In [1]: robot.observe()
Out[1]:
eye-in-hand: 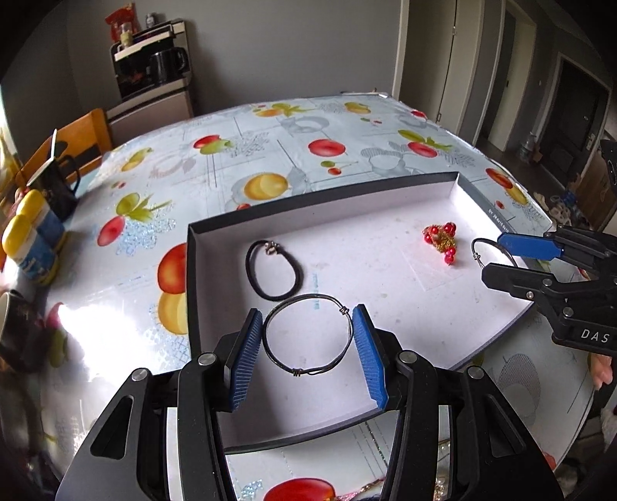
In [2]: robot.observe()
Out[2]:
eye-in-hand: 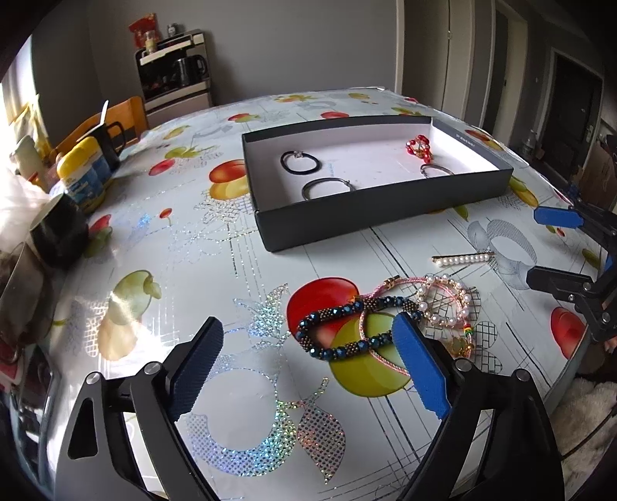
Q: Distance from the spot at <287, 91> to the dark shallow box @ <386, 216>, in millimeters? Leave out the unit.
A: 1443
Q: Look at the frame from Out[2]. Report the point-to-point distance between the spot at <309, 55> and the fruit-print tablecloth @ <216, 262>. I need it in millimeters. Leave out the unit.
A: 1520
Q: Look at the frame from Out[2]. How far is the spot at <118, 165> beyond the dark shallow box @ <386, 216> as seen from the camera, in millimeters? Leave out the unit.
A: 188
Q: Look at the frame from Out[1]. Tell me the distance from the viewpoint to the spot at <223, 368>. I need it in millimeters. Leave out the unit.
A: 73
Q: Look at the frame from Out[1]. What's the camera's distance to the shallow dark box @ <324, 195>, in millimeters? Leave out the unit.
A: 201
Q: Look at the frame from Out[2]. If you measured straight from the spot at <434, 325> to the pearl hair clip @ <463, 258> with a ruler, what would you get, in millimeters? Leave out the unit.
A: 66
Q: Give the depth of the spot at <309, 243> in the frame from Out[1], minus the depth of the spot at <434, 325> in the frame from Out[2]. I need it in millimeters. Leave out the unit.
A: 81
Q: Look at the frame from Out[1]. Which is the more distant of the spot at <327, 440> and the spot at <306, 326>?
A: spot at <306, 326>
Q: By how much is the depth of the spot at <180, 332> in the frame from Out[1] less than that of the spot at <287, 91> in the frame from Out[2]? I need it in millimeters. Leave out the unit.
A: 1058
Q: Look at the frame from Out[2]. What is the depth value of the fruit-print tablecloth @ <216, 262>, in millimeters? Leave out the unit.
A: 177
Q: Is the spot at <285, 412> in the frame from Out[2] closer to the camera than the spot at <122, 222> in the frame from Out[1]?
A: yes
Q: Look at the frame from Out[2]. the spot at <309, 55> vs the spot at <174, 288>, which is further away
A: spot at <309, 55>
